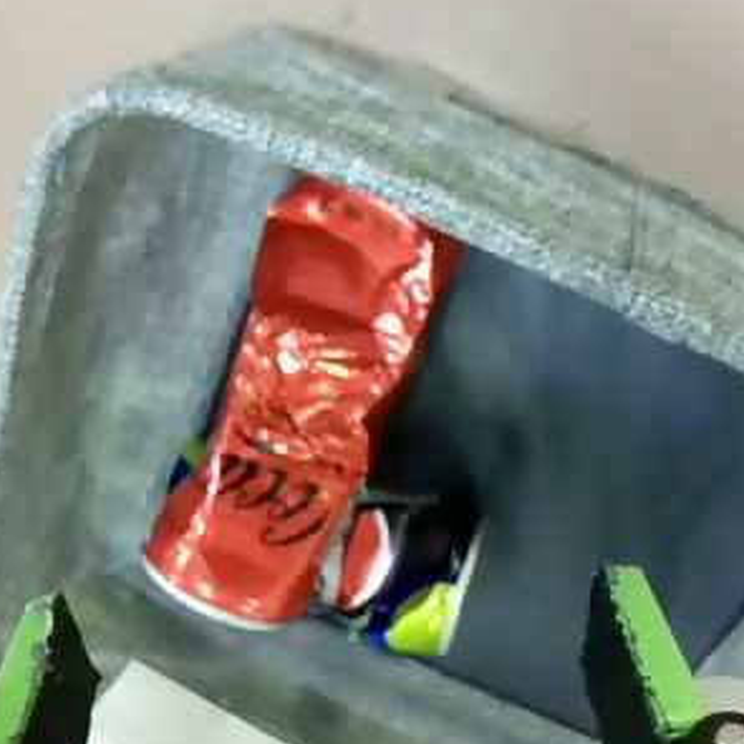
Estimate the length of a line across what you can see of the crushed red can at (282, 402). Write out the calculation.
True size: about 4.3 cm
Endpoints: (231, 381), (377, 442)
Apparent size = sqrt((377 - 231)^2 + (442 - 381)^2) = 158 px
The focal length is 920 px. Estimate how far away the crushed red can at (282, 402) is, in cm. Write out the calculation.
Distance from the camera = focal length * true size / apparent size = 920 * 4.3 / 158 = 25.0 cm
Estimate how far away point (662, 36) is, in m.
0.246
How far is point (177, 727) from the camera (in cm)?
30.8
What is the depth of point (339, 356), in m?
0.241
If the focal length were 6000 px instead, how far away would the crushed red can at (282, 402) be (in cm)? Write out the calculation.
Distance from the camera = focal length * true size / apparent size = 6000 * 4.3 / 158 = 163.3 cm
